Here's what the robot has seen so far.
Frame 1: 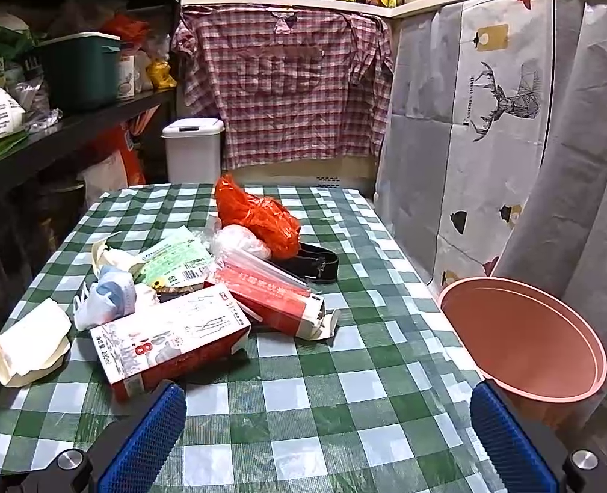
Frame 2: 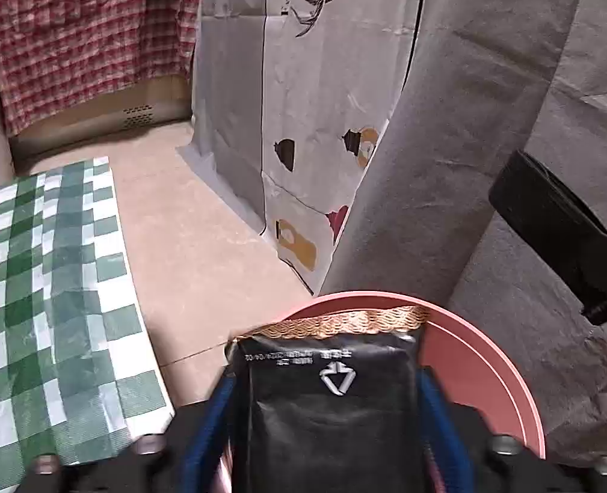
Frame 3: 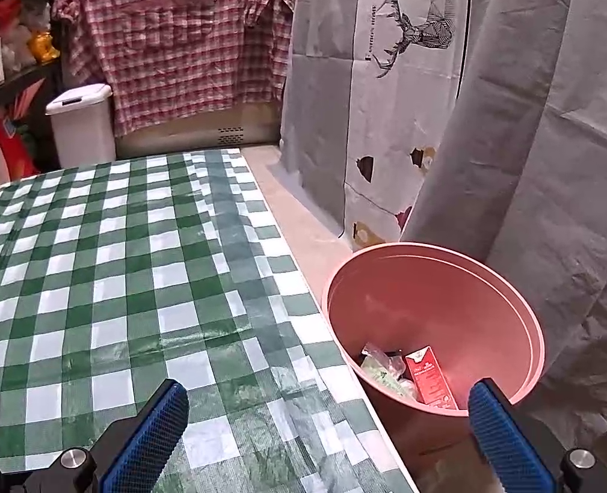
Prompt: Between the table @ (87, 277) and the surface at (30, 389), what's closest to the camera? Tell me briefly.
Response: The surface at (30, 389), by the look of it.

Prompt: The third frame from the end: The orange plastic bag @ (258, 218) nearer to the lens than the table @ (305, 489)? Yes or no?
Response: no

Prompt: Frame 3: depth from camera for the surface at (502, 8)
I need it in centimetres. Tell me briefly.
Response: It's roughly 35.7 centimeters from the lens.

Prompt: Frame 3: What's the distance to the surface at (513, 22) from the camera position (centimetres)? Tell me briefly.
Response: It's roughly 35.5 centimeters from the lens.

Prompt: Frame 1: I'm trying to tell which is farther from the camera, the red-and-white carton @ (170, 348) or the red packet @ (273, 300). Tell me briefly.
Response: The red packet, by depth.

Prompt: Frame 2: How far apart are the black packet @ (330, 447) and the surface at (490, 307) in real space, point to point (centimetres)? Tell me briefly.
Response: Roughly 29.9 centimeters in a straight line.

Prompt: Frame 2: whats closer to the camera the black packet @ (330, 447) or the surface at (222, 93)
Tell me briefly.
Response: That would be the black packet @ (330, 447).

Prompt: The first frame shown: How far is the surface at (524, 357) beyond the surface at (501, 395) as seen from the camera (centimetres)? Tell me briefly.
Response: Approximately 40.9 centimeters.

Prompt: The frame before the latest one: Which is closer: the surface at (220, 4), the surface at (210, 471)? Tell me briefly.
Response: It looks like the surface at (210, 471) is nearer.

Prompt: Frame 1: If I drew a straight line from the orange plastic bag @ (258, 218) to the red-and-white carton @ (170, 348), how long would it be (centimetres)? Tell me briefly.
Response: 21.1 centimeters or so.

